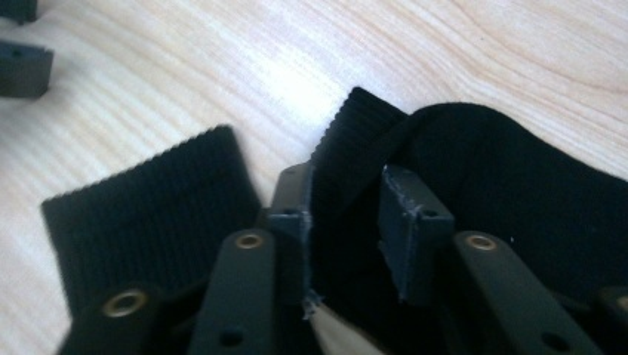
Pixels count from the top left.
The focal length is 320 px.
the point at column 19, row 74 depth from viewpoint	0.121 meters
Euclidean distance the point at column 52, row 22 to the point at column 19, row 74	0.045 meters
camera depth of the point at column 157, row 136	0.129 meters
